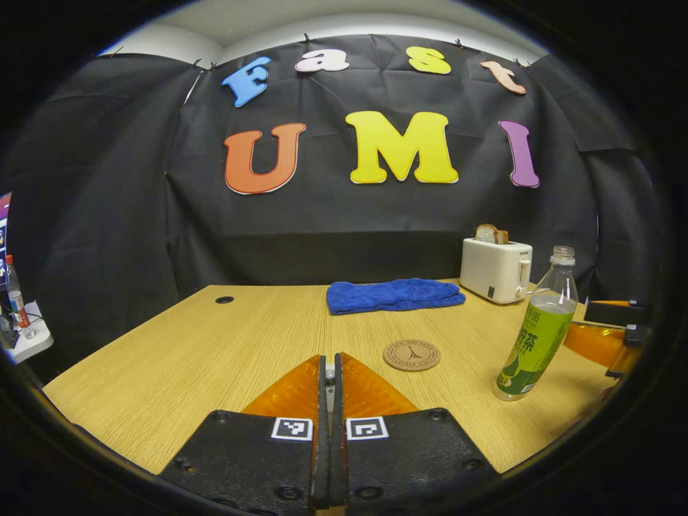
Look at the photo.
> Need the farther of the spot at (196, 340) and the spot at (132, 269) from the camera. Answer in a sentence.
Measured from the camera, the farther of the spot at (196, 340) and the spot at (132, 269) is the spot at (132, 269).
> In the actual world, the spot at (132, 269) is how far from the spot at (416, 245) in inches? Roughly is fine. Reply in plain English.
Straight-line distance, the spot at (132, 269) to the spot at (416, 245): 37 inches.
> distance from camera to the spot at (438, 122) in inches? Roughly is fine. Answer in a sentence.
The estimated depth of the spot at (438, 122) from the camera is 24 inches.
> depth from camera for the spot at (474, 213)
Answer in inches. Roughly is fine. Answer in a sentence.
The spot at (474, 213) appears at a camera distance of 25 inches.
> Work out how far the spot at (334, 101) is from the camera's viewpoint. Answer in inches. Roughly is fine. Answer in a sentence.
In this image, the depth of the spot at (334, 101) is roughly 25 inches.
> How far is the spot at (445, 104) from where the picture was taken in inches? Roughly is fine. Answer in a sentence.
Relative to the camera, the spot at (445, 104) sits at a depth of 23 inches.
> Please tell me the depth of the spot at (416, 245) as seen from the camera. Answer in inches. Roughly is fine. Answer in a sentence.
From the lens, the spot at (416, 245) is about 27 inches away.
